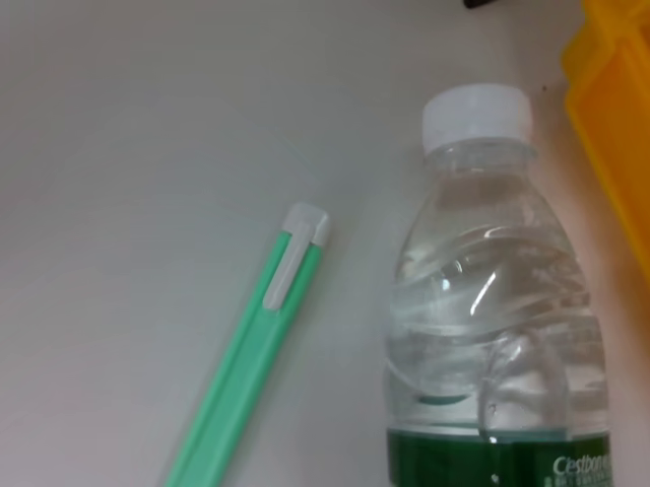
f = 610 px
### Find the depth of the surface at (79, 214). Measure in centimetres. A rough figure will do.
20 cm.

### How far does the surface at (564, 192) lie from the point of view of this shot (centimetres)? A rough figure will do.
21 cm.

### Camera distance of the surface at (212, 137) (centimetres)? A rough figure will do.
21 cm.

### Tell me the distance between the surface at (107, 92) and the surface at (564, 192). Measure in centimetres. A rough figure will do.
16 cm.

